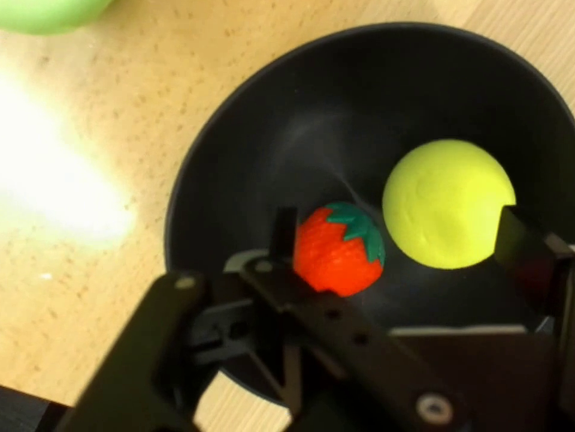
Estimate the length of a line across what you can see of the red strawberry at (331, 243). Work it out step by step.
Actual size ~ 4.4 cm
Edge pixels: (307, 219), (371, 283)
Size in pixels = sqrt((371 - 307)**2 + (283 - 219)**2) = 91 px
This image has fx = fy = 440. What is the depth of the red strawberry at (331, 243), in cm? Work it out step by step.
Depth = focal length * actual size / size in pixels = 440 * 4.4 / 91 = 21.3 cm
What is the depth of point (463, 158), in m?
0.189
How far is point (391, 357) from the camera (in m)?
0.077
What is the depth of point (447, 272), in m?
0.246
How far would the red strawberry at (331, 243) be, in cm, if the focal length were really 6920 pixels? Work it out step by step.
Depth = focal length * actual size / size in pixels = 6920 * 4.4 / 91 = 334.6 cm
